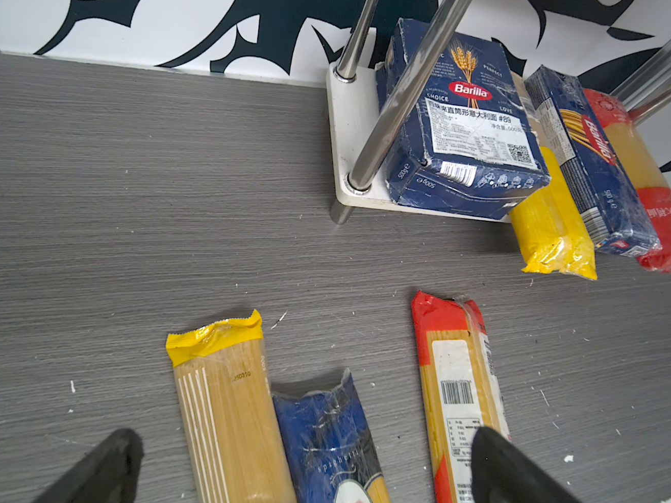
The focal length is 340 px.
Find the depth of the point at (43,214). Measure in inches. 12.5 in
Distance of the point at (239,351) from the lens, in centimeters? 29.5 cm
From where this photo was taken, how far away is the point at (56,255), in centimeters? 30.5 cm
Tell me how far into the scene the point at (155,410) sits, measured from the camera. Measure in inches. 11.1 in
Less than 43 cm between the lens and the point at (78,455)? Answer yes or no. yes
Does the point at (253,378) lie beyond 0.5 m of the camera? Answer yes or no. no
